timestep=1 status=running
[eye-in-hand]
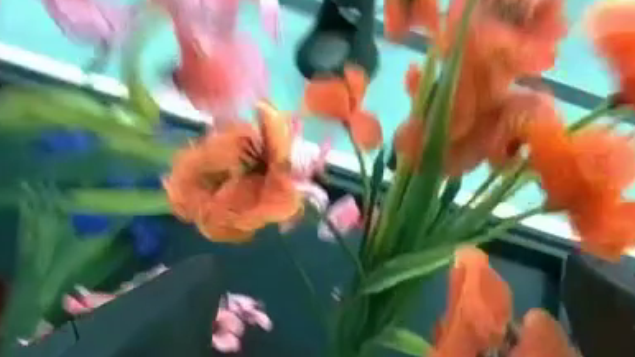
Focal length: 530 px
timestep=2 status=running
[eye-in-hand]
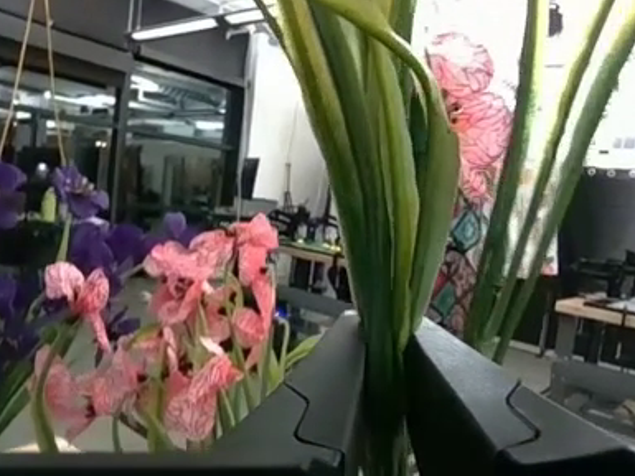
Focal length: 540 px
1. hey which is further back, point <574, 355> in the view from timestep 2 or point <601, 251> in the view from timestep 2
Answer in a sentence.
Of point <574, 355> in the view from timestep 2 and point <601, 251> in the view from timestep 2, the one sitting further away is point <601, 251> in the view from timestep 2.
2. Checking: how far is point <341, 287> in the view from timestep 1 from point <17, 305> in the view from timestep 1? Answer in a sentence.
From point <341, 287> in the view from timestep 1 to point <17, 305> in the view from timestep 1 it is 0.215 m.
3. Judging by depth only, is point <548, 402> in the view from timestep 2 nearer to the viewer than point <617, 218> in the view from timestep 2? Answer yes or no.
yes
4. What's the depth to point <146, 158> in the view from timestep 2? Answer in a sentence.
The camera depth at point <146, 158> in the view from timestep 2 is 4.664 m.
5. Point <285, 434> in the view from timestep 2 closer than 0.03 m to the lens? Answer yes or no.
no
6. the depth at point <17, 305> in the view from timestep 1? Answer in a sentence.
Looking through the camera, point <17, 305> in the view from timestep 1 is about 0.345 m away.
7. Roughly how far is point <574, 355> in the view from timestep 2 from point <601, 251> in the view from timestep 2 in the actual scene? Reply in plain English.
Straight-line distance, point <574, 355> in the view from timestep 2 to point <601, 251> in the view from timestep 2: 0.788 m.
